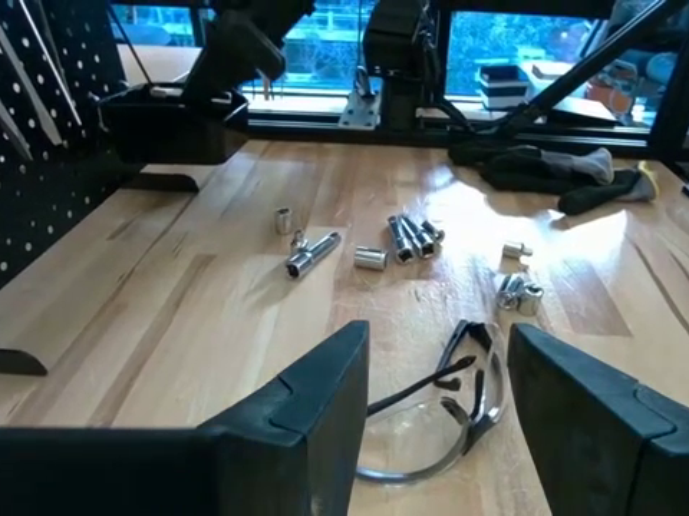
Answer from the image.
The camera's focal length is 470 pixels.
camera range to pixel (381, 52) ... 573mm.
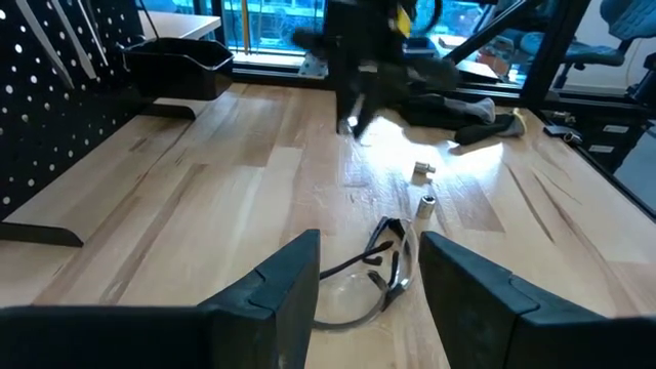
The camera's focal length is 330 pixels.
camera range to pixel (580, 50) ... 1717mm.
